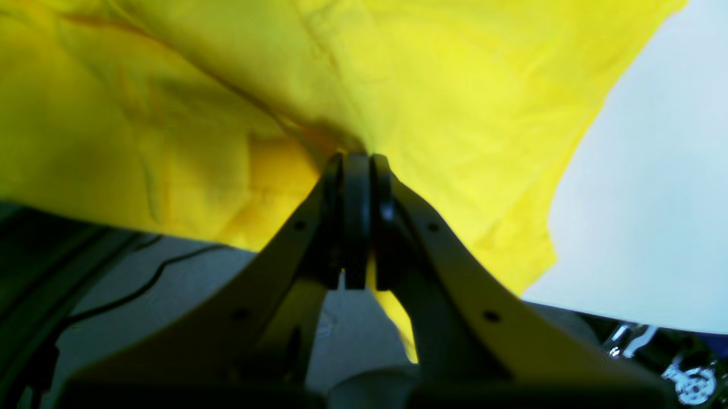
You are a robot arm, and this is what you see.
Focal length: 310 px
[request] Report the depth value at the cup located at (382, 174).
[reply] The camera can't see the cup from here.
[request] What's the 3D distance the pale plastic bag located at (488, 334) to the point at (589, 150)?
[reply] I don't see any pale plastic bag in this image.
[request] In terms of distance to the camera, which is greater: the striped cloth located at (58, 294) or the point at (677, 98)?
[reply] The camera can't see the striped cloth from here.
